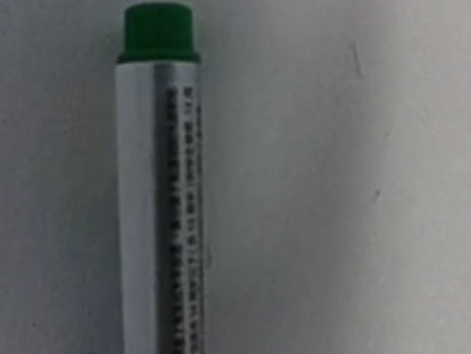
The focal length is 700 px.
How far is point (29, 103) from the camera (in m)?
0.093
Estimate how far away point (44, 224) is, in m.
0.094
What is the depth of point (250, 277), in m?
0.098
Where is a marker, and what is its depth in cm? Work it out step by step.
Position in the image: (160, 119)
Endpoints: (124, 342), (202, 340)
Size in the image = √((202 - 124)² + (342 - 340)²) = 78 px
Physical size ≈ 1.0 cm
Depth = focal length × physical size / size in the image = 700 × 1.0 / 78 = 9.0 cm
